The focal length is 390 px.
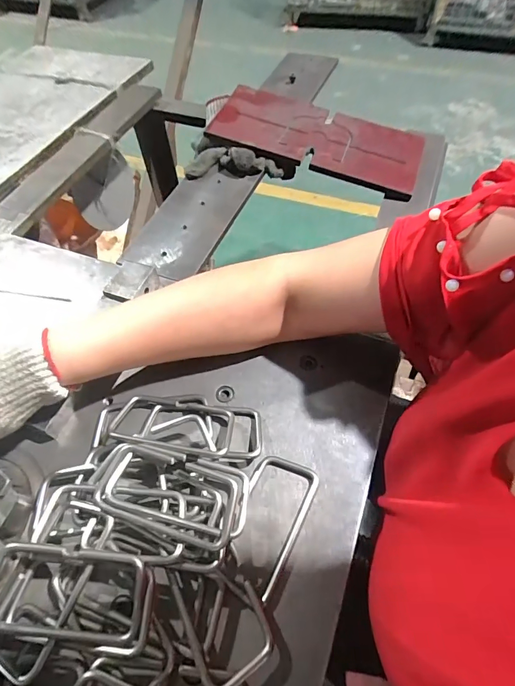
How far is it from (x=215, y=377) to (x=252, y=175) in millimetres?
324

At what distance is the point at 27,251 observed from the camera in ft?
1.605

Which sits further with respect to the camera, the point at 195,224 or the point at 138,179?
the point at 138,179

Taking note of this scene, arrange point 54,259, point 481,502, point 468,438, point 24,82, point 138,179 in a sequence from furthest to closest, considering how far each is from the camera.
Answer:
point 138,179 → point 24,82 → point 54,259 → point 468,438 → point 481,502

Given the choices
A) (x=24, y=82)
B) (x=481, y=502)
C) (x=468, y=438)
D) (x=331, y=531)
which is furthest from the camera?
(x=24, y=82)

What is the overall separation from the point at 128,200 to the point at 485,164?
6.657ft

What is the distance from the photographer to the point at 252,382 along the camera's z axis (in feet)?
1.237

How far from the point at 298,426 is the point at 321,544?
95mm

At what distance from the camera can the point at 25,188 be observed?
58.3cm

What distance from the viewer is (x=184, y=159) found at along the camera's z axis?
44.93 inches

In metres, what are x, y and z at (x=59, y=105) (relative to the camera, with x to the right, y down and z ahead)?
(-0.382, -0.459, 0.751)

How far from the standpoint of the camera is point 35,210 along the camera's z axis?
1.863 feet

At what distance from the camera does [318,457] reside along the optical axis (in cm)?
33.4

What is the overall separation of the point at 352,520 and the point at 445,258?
208mm

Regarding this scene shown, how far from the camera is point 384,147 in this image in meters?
0.579

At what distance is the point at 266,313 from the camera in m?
0.352

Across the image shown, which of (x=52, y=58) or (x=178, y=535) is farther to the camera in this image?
(x=52, y=58)

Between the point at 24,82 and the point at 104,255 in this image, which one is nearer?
the point at 24,82

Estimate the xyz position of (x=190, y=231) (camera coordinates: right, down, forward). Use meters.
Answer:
(-0.087, -0.144, 0.503)

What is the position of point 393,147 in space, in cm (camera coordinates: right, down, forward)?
(20.3, -29.3, 58.2)

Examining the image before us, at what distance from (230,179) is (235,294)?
275 mm

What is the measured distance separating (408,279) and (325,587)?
0.760 feet

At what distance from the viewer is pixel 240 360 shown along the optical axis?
38.5 centimetres
